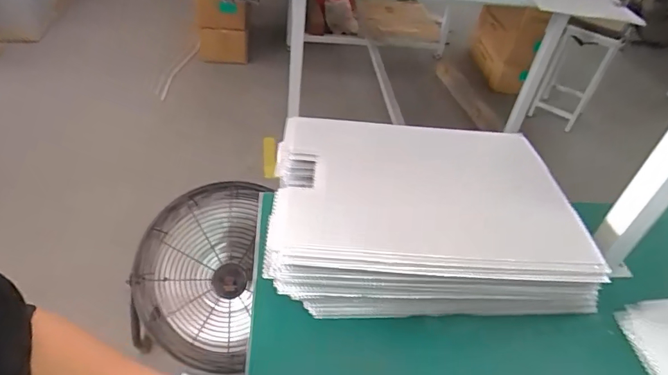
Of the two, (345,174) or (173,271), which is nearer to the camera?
(345,174)

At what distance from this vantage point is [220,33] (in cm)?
225.2

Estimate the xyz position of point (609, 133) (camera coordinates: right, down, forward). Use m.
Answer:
(1.279, -0.252, 2.066)

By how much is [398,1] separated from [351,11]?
29.0 cm

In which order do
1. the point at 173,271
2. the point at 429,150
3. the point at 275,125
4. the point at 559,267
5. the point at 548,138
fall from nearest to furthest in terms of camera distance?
the point at 559,267, the point at 429,150, the point at 173,271, the point at 275,125, the point at 548,138

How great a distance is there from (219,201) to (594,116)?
1.894 meters

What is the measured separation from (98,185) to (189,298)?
1176 mm

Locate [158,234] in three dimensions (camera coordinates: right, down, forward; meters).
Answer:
(-0.412, 0.111, 1.045)

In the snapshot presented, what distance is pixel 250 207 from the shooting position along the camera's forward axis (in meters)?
1.050

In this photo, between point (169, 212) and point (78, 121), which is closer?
point (169, 212)

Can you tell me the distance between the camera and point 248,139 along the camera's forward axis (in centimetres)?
190.4

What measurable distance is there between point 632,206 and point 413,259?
0.271 m

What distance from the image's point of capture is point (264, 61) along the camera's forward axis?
251.3cm

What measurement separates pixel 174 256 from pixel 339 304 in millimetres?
660

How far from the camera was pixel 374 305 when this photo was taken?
480 mm

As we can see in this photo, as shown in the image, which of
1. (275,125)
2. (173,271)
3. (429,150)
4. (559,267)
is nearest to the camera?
(559,267)

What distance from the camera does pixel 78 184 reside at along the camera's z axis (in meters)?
1.921

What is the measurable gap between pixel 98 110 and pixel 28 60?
408 mm

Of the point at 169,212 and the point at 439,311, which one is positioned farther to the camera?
the point at 169,212

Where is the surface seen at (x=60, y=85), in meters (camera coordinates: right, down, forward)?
(-1.183, -0.443, 1.930)

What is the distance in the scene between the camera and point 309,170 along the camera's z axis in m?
0.556

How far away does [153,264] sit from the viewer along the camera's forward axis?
102.7 centimetres

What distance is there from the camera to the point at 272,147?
1.879m
